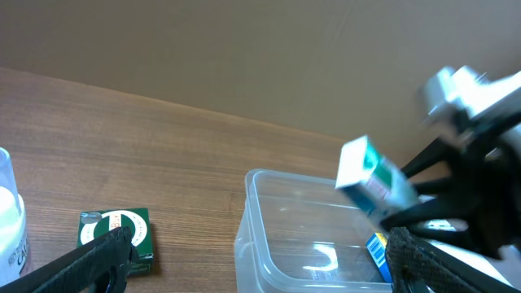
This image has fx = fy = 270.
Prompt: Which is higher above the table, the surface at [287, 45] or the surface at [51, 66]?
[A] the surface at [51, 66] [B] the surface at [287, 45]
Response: B

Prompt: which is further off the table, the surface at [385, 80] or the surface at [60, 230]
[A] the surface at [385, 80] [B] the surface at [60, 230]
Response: A

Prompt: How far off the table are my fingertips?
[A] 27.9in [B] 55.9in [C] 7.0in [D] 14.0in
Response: C

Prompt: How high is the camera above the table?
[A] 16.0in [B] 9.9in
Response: B

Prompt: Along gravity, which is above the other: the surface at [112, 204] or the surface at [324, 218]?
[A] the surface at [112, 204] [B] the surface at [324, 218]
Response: B

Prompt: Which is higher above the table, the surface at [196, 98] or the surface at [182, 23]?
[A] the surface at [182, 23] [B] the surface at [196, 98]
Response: A

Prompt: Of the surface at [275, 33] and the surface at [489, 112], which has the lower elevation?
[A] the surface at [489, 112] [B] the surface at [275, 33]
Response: B

